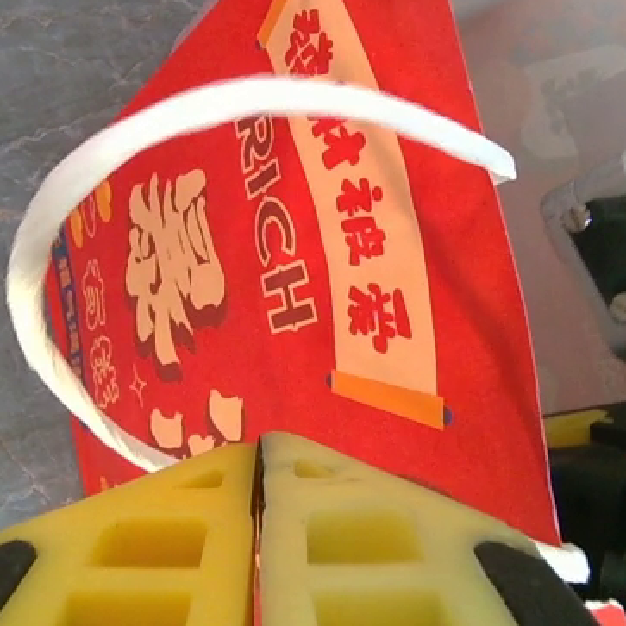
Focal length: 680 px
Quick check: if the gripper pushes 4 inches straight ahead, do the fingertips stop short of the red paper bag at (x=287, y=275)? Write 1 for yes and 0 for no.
0
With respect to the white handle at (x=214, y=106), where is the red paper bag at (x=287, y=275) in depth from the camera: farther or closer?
Farther.
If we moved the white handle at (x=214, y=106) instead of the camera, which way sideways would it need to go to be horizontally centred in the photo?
Right.
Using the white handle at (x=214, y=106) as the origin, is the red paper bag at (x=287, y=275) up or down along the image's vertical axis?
Down.
